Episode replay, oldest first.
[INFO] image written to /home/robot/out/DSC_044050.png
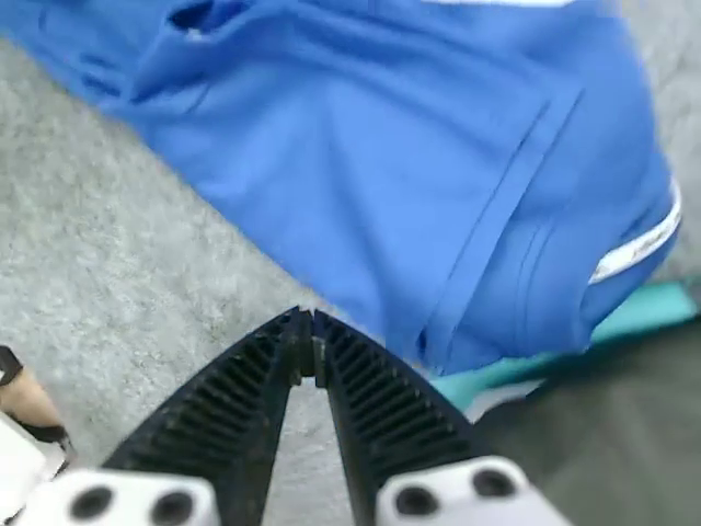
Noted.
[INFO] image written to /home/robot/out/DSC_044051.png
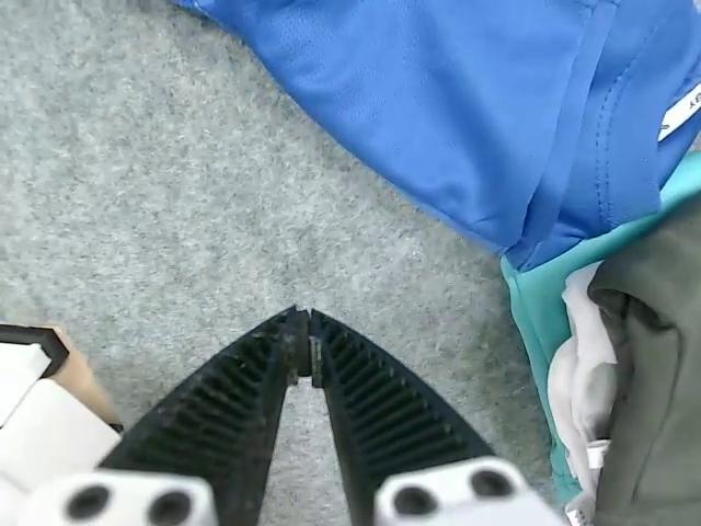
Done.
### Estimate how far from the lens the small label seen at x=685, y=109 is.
7.3 inches

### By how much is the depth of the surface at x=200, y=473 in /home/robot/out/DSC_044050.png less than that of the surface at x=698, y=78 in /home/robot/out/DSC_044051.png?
3.9 inches

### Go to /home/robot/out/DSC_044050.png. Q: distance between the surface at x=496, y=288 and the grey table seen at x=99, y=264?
6.0 inches

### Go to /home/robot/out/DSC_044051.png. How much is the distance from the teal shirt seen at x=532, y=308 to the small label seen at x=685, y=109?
3.7 inches

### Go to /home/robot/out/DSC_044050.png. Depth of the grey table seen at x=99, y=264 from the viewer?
7.9 inches

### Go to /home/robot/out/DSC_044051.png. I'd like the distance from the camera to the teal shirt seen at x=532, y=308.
8.1 inches

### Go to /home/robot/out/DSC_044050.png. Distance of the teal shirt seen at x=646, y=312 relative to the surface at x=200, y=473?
6.6 inches

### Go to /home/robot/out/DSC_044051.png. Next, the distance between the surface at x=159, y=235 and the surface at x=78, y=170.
1.4 inches

